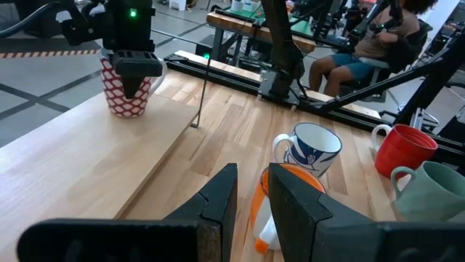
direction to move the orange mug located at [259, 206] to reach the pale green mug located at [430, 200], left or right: right
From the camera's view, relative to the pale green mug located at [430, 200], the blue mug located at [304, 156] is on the left.
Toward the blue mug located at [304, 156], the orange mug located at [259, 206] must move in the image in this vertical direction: up.
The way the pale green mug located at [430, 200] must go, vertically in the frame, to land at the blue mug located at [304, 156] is up.
